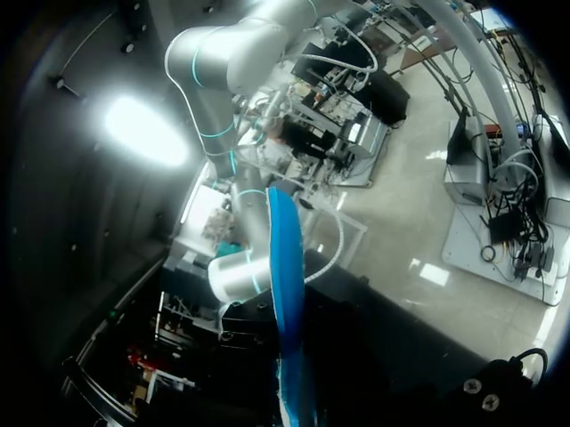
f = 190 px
> Where along the depth axis is pixel (413, 204), counting from the camera in metres?
1.11 metres
> Where along the depth axis is pixel (166, 108), counting from the camera in metres?
2.48 metres
> Where along the depth axis is pixel (343, 265), counting from the camera in metres?
1.54 metres
